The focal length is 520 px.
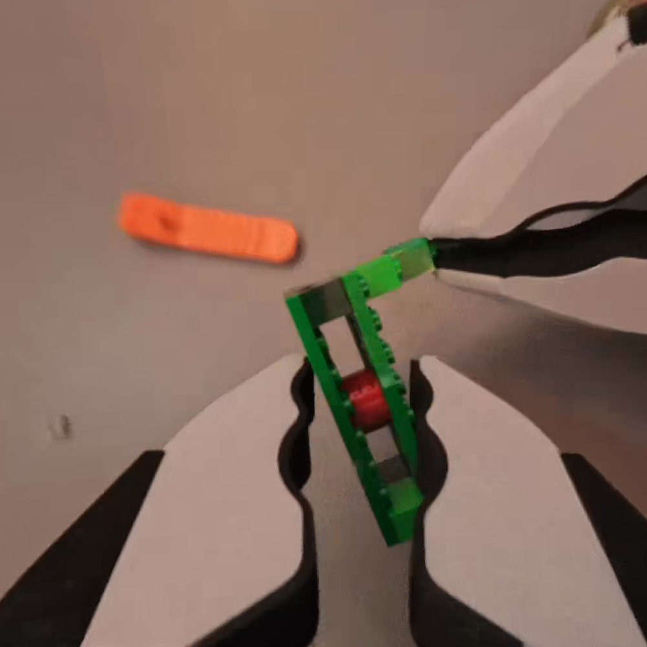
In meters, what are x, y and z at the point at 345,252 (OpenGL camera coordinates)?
(0.010, 0.025, -0.210)

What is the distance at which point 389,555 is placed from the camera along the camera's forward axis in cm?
17.7

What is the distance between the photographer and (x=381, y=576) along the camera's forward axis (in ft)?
0.575

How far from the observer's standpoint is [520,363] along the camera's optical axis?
0.598 feet

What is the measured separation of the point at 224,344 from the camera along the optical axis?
21.4 cm

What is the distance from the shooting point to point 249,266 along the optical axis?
219mm

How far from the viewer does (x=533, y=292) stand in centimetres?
11.8

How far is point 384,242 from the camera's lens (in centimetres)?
20.7

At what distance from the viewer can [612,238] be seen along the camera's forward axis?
0.359 ft

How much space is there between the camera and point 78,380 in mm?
226
